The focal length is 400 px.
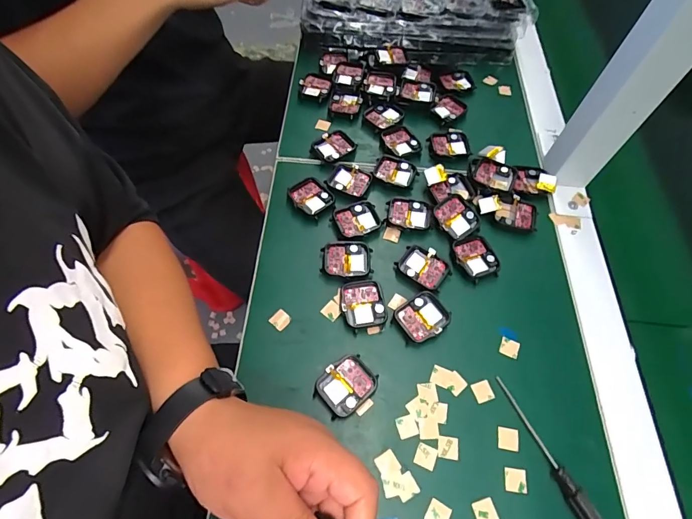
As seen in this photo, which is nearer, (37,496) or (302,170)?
(37,496)

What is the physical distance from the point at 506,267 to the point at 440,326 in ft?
0.314

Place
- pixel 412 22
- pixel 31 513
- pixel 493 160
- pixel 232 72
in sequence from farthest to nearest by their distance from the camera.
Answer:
pixel 232 72 > pixel 412 22 > pixel 493 160 > pixel 31 513

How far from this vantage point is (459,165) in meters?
0.443

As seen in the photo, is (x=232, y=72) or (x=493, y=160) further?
(x=232, y=72)

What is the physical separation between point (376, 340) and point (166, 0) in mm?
373

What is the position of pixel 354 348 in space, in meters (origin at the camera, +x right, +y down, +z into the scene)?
(0.008, 0.076, 0.341)

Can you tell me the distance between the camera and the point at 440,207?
40.1cm

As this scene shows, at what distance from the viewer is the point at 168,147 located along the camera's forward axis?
0.612 m

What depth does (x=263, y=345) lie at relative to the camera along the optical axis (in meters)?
0.341

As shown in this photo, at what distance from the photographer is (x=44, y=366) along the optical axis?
0.678 ft

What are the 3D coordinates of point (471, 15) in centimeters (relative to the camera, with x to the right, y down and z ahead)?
(15.6, -30.3, 49.4)

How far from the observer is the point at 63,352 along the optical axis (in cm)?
21.6

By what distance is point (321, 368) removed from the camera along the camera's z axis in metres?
0.327

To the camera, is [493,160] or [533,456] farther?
[493,160]

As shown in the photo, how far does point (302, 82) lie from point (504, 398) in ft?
1.368

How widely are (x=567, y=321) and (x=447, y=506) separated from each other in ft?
0.614

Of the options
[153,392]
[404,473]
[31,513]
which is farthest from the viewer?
[404,473]

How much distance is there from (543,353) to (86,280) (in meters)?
0.350

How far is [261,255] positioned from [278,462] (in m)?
0.199

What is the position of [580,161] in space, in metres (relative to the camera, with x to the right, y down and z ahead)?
(0.237, -0.099, 0.403)

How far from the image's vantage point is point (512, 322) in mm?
359

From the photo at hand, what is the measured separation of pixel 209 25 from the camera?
65.4cm
